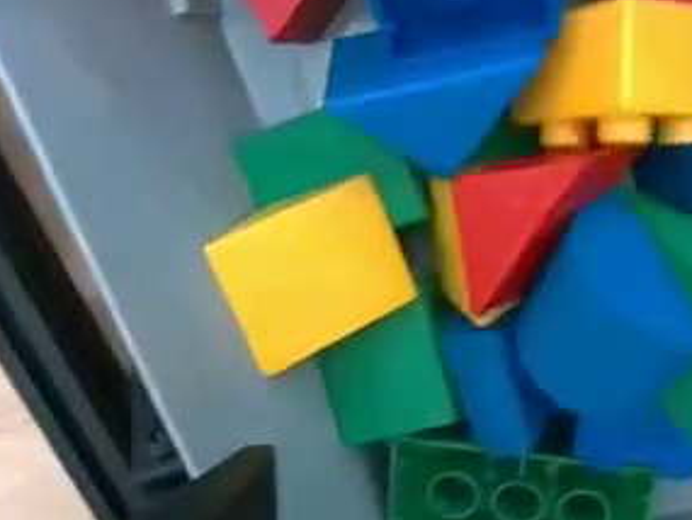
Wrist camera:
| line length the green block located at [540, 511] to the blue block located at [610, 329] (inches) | 2 |
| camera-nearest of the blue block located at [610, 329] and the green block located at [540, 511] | blue block |
